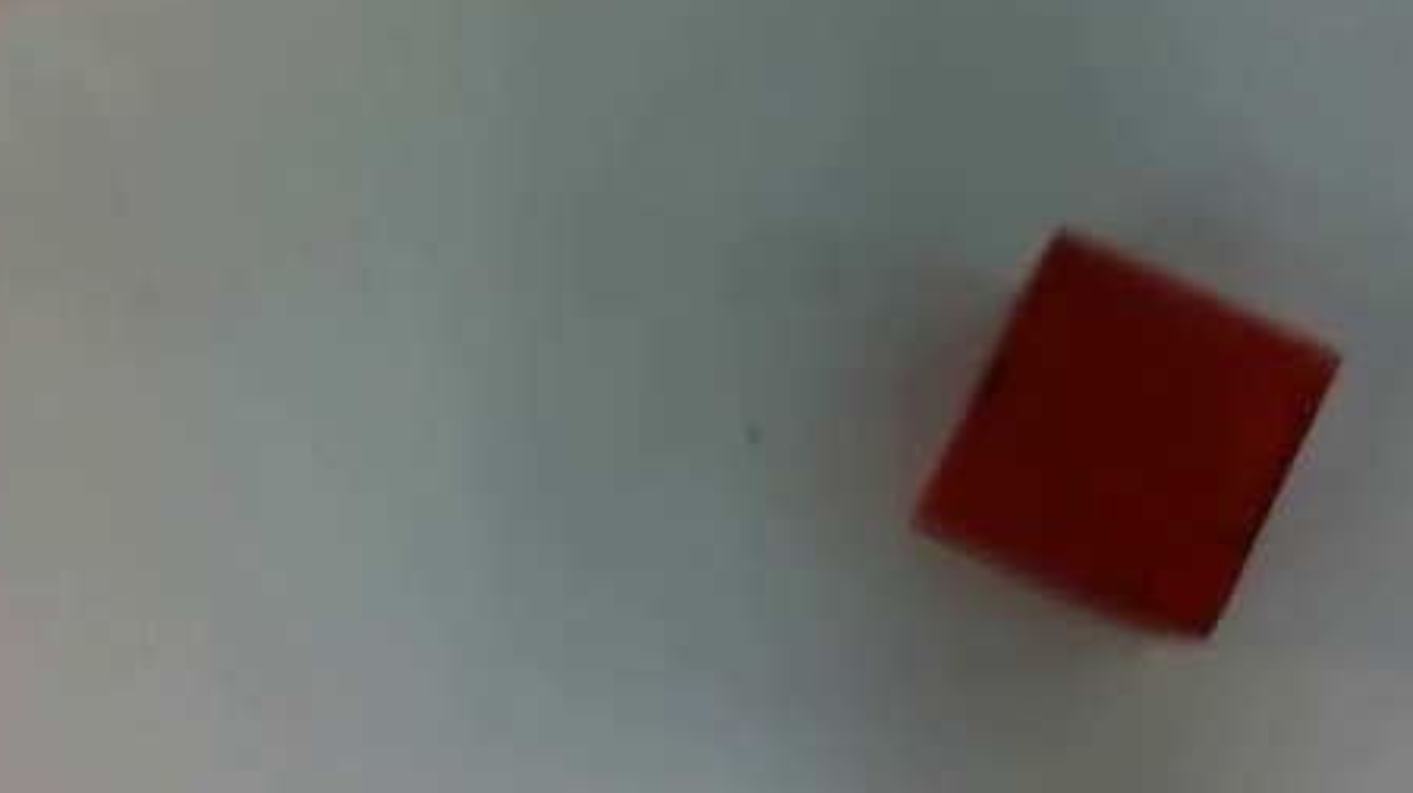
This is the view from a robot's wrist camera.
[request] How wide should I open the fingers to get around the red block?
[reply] 48mm
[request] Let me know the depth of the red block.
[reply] 290mm
